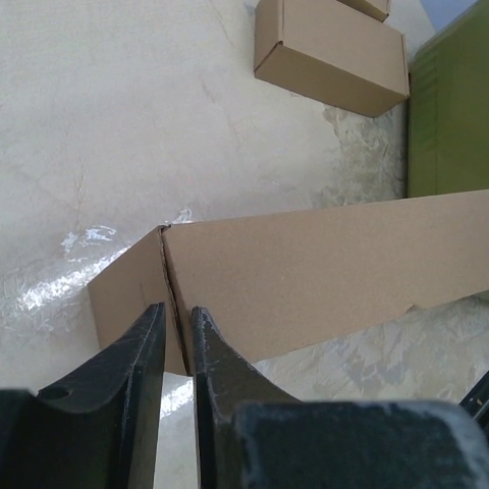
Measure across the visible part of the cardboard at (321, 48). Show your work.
Physical size ≈ 18.8 cm
Endpoints: (256, 25), (407, 78)
Size in pixels = sqrt((407 - 256)^2 + (78 - 25)^2) = 160 px
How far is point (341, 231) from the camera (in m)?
0.192
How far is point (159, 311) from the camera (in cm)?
13.7
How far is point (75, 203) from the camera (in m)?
0.330
